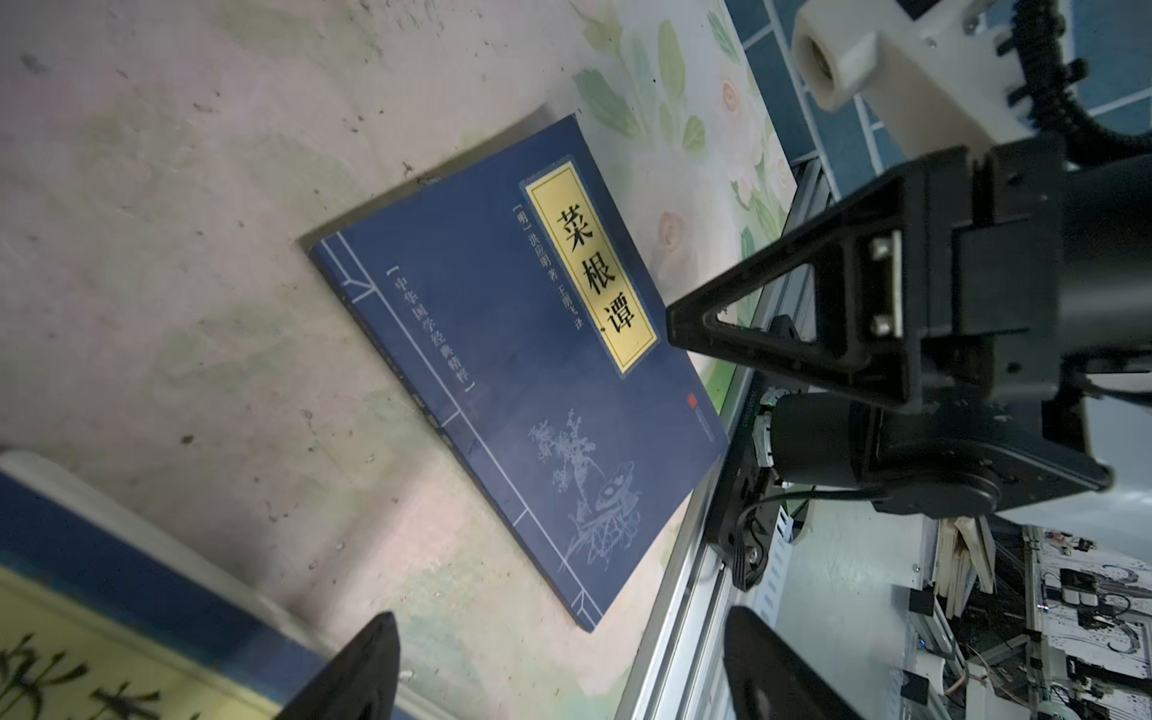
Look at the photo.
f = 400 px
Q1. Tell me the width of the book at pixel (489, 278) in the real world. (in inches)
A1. Roughly 7.3 inches.

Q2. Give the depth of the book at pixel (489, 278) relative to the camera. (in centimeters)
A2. Roughly 16.6 centimeters.

